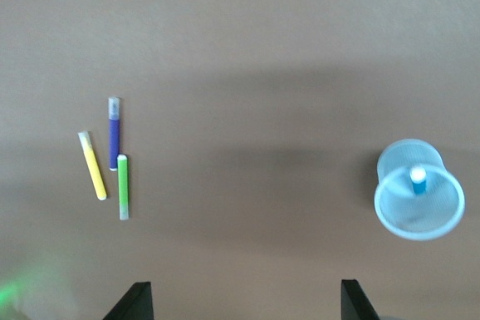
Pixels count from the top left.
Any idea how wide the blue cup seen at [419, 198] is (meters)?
Maybe 0.087m.
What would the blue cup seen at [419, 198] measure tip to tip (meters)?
About 0.131m, I think.
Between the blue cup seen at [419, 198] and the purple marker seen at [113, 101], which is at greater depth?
The purple marker is further.
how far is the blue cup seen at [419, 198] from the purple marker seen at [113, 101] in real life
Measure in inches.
Around 19.3in.
